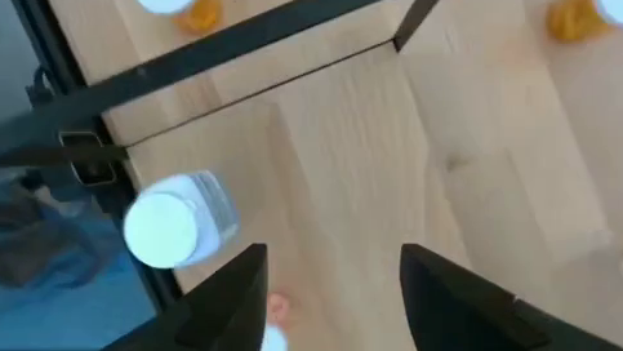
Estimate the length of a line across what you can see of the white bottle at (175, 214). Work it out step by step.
Real size ≈ 4.9 cm
Edge pixels: (159, 180), (199, 261)
Apparent size = √((199 - 159)² + (261 - 180)²) = 90 px
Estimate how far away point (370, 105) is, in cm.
27.6
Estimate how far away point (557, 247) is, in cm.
32.1
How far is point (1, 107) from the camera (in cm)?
116.3
